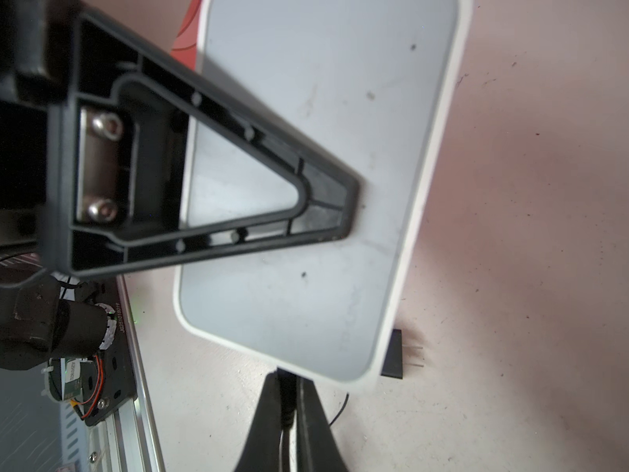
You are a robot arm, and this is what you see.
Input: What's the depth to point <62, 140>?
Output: about 61 mm
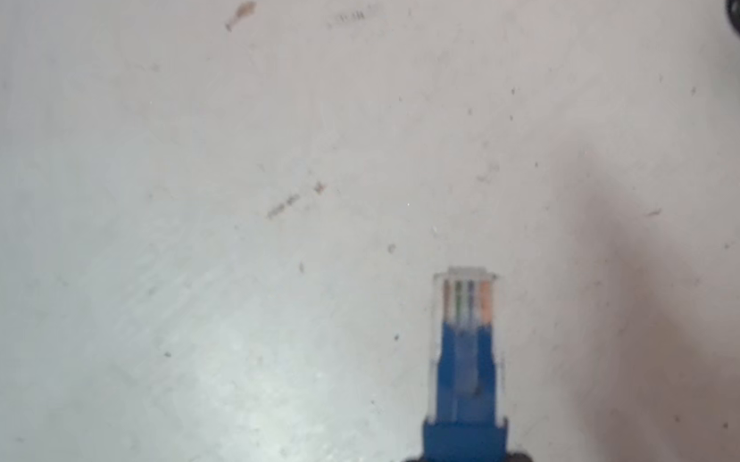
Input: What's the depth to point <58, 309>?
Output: about 189 mm
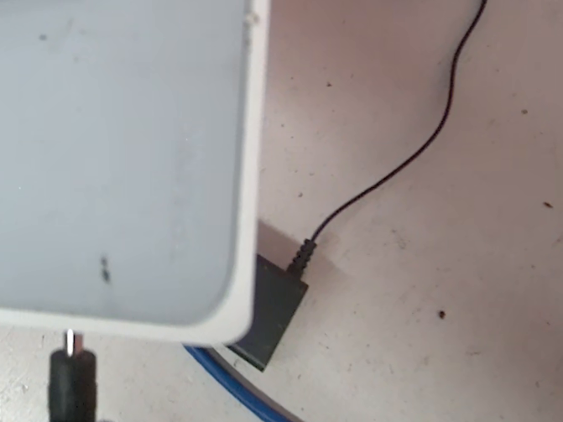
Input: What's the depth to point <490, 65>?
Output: about 271 mm
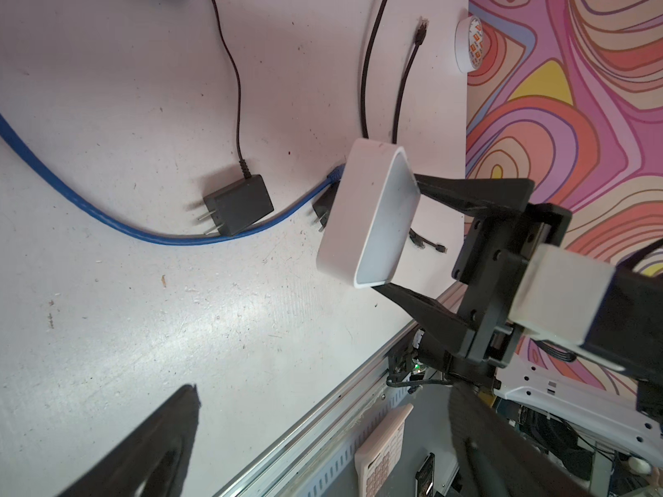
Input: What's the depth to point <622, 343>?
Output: about 98 mm
